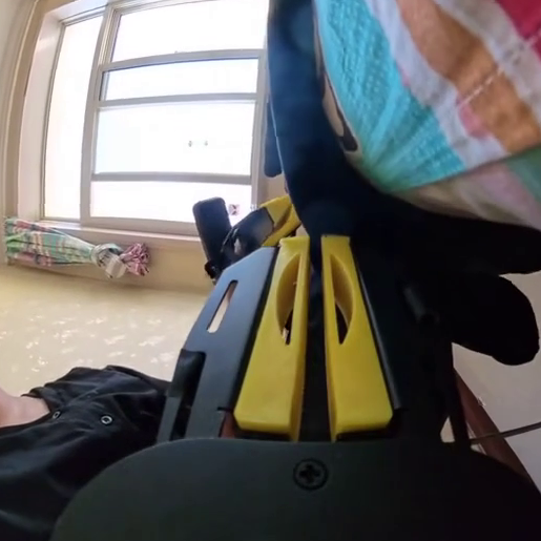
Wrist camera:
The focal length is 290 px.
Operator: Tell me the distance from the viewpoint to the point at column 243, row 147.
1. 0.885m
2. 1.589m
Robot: 2
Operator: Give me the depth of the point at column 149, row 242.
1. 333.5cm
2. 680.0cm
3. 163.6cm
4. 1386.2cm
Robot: 3
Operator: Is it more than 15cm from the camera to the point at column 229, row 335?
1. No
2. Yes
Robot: 1
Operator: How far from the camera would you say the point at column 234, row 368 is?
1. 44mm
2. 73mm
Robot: 2
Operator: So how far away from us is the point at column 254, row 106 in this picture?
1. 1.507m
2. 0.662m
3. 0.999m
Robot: 1
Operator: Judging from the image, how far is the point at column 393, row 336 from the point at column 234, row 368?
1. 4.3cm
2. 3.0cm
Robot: 1
